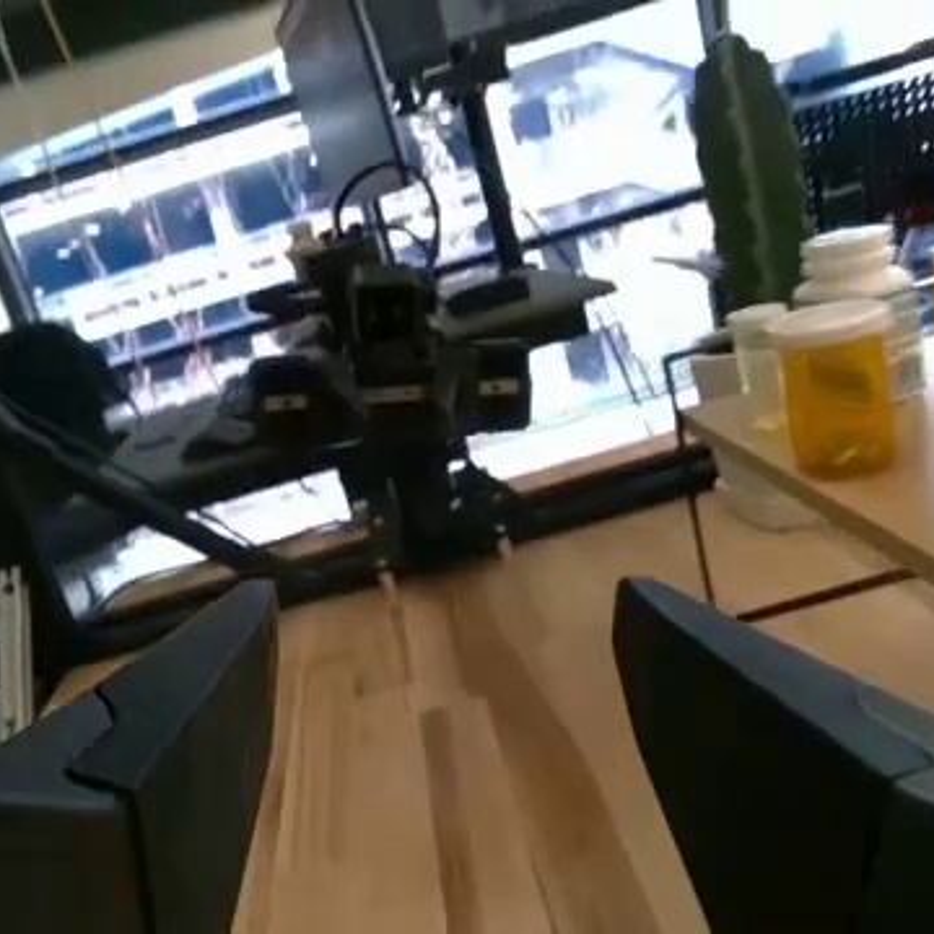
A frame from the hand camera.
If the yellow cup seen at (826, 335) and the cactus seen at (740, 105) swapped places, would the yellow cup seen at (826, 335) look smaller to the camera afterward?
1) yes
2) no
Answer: 1
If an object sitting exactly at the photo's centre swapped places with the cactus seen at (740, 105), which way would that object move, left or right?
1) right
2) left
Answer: 1
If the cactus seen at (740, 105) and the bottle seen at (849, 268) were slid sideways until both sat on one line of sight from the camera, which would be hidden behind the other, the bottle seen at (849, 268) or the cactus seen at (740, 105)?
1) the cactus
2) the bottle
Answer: 1
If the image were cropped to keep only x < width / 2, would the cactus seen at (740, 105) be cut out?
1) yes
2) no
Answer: 1
